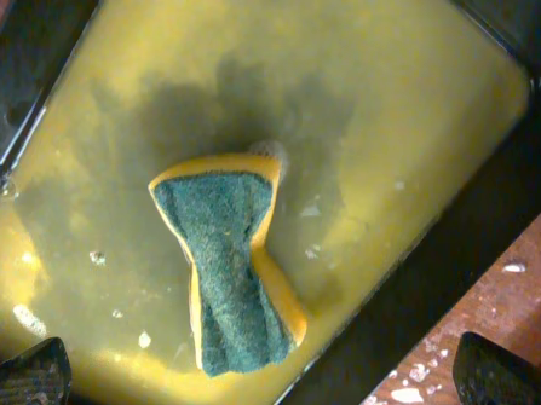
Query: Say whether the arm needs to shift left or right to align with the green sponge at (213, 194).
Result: Left.
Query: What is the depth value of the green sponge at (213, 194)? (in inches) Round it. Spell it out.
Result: Six inches.
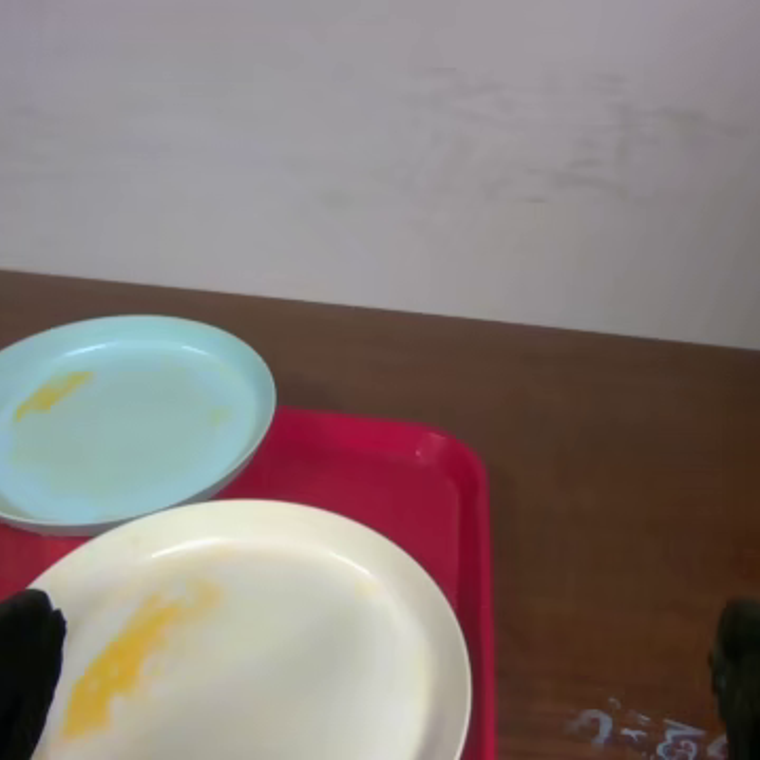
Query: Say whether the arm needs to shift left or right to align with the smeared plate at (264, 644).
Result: Left.
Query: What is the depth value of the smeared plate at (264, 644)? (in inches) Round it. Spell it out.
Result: Twelve inches.
